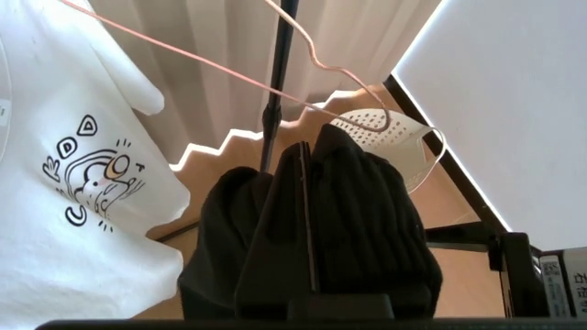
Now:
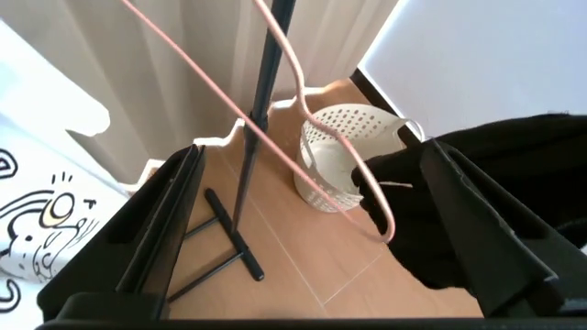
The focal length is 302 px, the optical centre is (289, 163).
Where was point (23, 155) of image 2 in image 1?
[101, 121]
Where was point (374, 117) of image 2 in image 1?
[400, 123]
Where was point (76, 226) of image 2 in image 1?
[127, 183]
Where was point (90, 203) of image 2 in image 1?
[140, 167]
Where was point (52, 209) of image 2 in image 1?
[114, 165]
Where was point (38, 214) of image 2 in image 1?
[104, 167]
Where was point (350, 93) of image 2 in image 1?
[383, 100]
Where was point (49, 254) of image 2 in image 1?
[106, 200]
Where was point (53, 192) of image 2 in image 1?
[116, 152]
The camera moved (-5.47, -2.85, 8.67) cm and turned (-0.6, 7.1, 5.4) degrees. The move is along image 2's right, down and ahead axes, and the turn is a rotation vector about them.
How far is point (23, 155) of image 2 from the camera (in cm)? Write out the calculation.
In image 1: (101, 121)
Lens distortion: small
With the camera's turn undone = (101, 121) rotated by (0.6, -7.1, -5.4) degrees = (40, 135)
Disparity in y = 135 - 155 = -20 px
Pixels from centre = 135 - 163 = -28 px
Depth = (focal length × move down - pixels from centre × move ahead) / disparity = (302 × (-2.85) - (-28) × 8.67) / (-20) = (-860.7 - (-242.76)) / (-20) = -617.94 / (-20) = 30.9 cm
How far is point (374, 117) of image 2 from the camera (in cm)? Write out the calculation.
In image 1: (400, 123)
Lens distortion: small
With the camera's turn undone = (400, 123) rotated by (0.6, -7.1, -5.4) degrees = (355, 113)
Disparity in x = 355 - 374 = -19 px
Pixels from centre = 355 - 289 = 66 px
Depth = (focal length × move right - pixels from centre × move ahead) / disparity = (302 × (-5.47) - 66 × 8.67) / (-19) = (-1651.94 - 572.22) / (-19) = -2224.16 / (-19) = 117.1 cm
